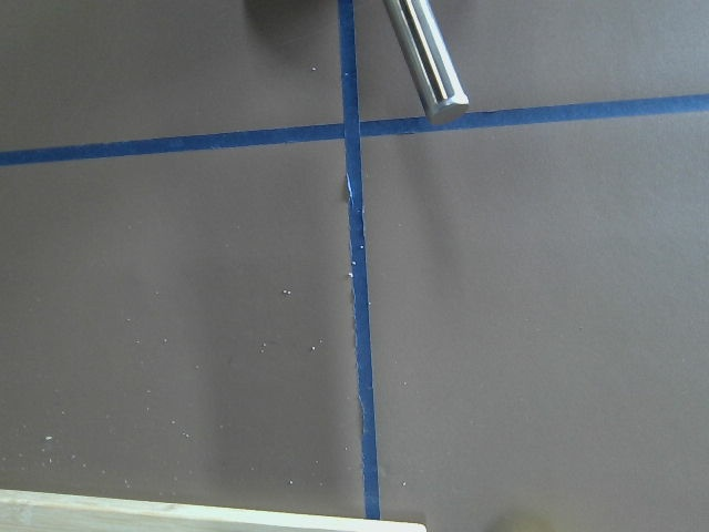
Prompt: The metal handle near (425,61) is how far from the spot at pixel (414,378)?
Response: roughly 20.1 cm

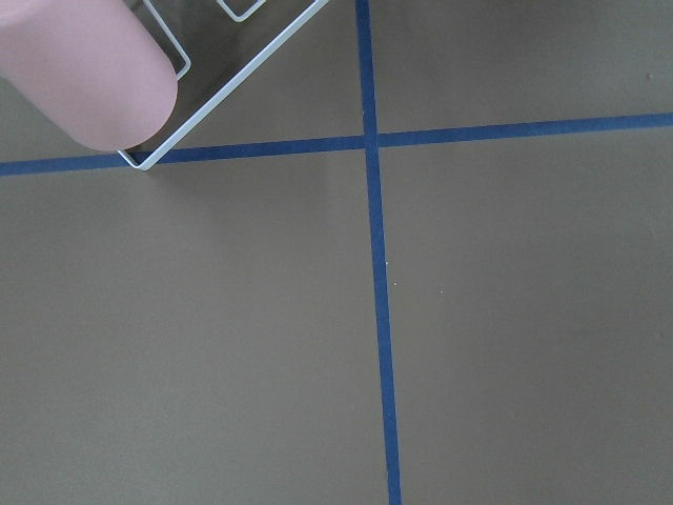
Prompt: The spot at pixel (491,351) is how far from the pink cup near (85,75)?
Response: roughly 31.5 cm

